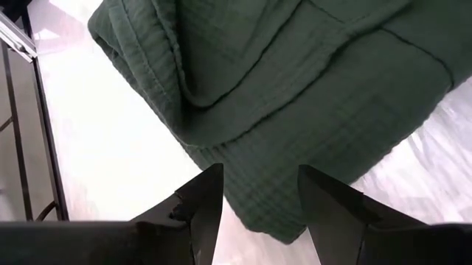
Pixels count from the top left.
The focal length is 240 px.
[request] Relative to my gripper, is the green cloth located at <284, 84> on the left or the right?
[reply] right
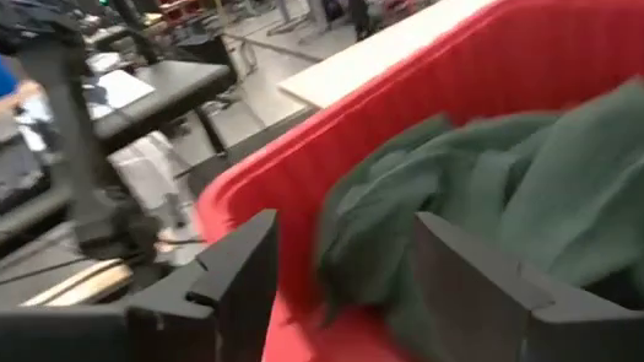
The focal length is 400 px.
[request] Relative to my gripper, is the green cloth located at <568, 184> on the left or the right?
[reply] right
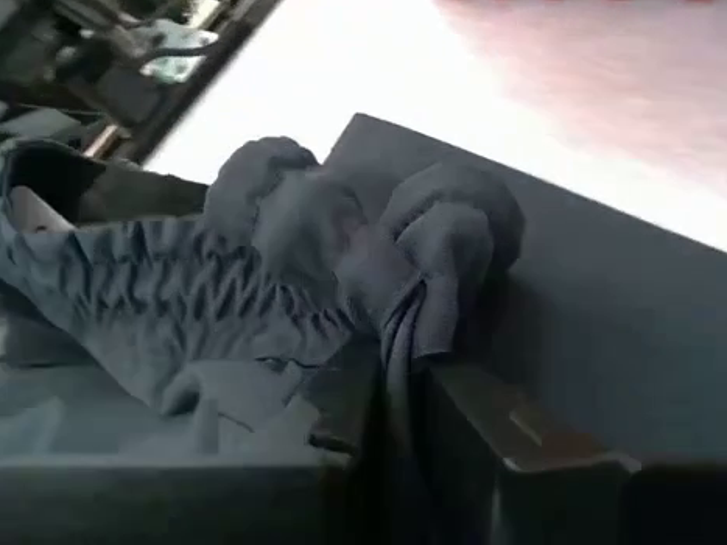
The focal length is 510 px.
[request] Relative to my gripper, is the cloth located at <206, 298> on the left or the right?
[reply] left
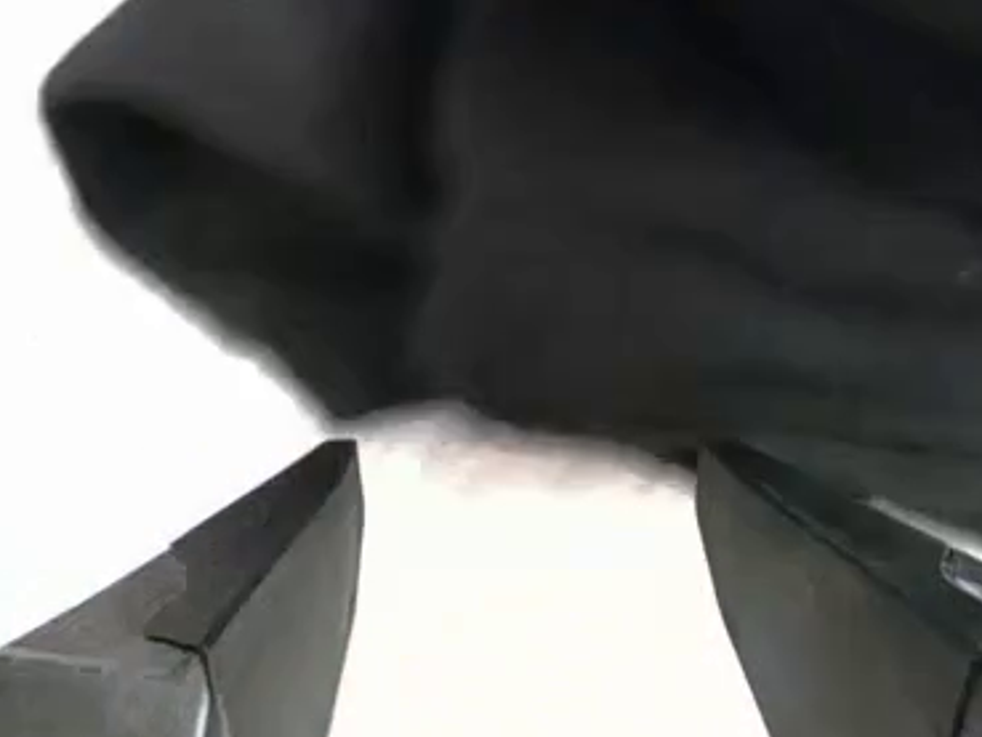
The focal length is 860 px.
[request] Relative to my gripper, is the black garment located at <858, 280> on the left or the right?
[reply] right
